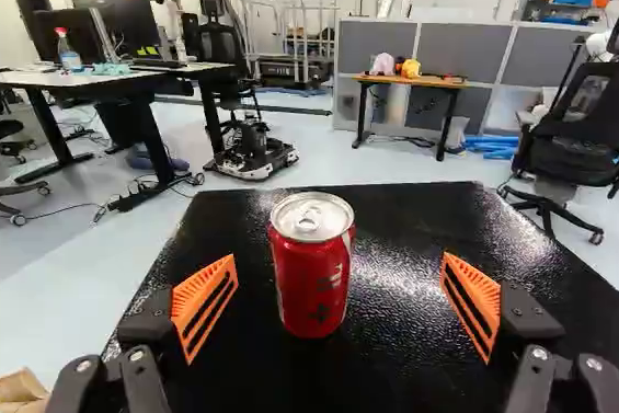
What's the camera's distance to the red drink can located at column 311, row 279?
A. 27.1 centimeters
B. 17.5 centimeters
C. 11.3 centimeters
B
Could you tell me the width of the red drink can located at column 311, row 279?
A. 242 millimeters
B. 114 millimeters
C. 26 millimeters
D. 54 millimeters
D
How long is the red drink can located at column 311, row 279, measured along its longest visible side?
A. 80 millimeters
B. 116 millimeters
B
